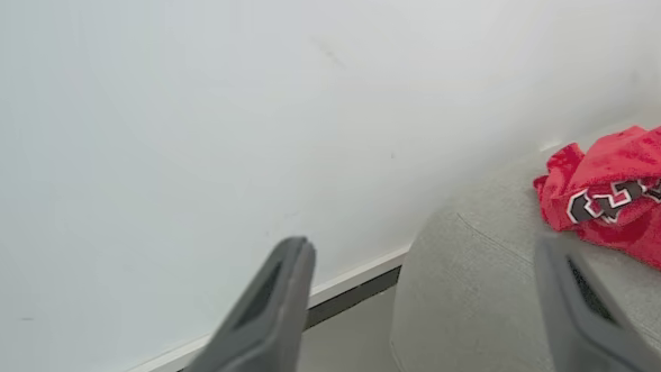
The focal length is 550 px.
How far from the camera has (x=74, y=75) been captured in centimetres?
52.4

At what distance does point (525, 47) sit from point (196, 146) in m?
0.570

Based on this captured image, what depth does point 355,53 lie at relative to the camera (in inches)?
27.31

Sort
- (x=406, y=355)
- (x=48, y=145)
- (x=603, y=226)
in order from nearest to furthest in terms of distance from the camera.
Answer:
1. (x=603, y=226)
2. (x=48, y=145)
3. (x=406, y=355)

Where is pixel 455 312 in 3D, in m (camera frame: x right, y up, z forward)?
(0.126, -0.128, 0.538)

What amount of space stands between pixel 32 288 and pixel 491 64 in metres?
0.682

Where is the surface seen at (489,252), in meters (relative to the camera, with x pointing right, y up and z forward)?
(0.155, -0.064, 0.518)

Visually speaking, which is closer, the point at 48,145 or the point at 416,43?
the point at 48,145

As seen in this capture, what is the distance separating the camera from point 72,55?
516 mm

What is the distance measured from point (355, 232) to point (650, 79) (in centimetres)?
88.5

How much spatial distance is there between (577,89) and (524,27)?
260 millimetres

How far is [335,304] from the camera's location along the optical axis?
2.849 feet

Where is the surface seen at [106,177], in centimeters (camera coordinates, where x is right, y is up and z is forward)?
(-21.8, 0.8, 58.0)

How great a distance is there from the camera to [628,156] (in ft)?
1.455

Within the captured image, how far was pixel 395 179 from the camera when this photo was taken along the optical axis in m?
0.839

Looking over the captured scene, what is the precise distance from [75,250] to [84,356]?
142 millimetres

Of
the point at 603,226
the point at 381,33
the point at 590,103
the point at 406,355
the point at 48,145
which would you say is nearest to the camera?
the point at 603,226

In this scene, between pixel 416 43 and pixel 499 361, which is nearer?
pixel 499 361

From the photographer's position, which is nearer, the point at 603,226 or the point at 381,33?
the point at 603,226

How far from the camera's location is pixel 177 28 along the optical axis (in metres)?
0.558

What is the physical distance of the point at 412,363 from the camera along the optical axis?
0.617 meters

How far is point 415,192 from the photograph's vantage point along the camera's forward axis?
2.890 ft

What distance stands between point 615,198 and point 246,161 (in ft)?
1.343
